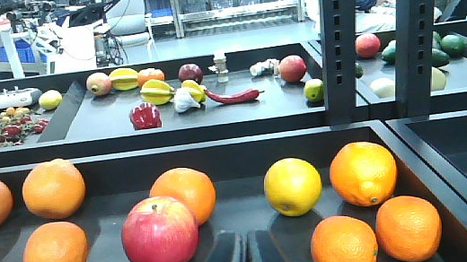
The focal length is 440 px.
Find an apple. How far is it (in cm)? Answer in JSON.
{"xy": [159, 234], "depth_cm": 52.9}
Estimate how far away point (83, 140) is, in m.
0.88
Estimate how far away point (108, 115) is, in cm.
125.6
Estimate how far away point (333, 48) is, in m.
0.74
